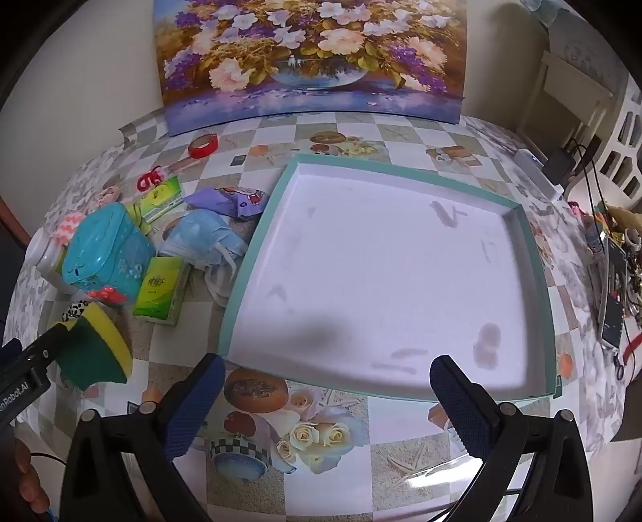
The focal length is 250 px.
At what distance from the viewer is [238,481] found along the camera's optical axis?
0.455 ft

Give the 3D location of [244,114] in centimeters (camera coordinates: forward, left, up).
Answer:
(36.1, 14.8, 31.1)

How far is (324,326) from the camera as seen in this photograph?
0.644ft

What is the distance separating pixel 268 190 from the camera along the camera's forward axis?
271 millimetres

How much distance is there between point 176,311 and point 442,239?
271 millimetres

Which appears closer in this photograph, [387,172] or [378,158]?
[387,172]

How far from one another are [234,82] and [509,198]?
19.55 inches

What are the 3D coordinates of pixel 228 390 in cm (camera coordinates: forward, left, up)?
(17.5, 7.8, -8.6)

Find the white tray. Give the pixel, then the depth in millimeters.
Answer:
[257,257], 209 millimeters

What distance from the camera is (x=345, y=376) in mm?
178

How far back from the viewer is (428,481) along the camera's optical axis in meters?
0.136

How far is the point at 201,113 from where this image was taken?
0.346m

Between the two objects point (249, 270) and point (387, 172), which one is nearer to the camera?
point (249, 270)

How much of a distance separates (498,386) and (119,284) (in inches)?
14.14

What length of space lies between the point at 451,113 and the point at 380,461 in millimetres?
550

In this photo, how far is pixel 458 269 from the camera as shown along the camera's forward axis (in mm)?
219

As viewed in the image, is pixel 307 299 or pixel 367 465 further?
pixel 307 299

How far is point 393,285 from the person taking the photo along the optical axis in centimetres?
21.2
